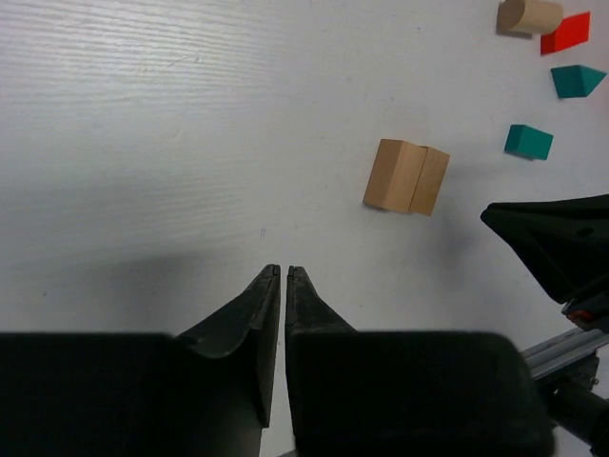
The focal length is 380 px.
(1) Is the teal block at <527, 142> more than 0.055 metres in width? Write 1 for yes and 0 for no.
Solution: 0
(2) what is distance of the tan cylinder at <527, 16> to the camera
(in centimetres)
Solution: The tan cylinder at <527, 16> sits about 29.0 centimetres away.
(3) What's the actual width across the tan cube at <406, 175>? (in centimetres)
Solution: It's about 5.4 centimetres across.
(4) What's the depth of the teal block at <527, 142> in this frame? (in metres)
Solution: 0.343 metres or so.
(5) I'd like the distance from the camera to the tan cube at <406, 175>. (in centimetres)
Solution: The tan cube at <406, 175> sits about 27.0 centimetres away.
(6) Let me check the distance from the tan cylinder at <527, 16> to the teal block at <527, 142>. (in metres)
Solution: About 0.106 metres, straight-line.
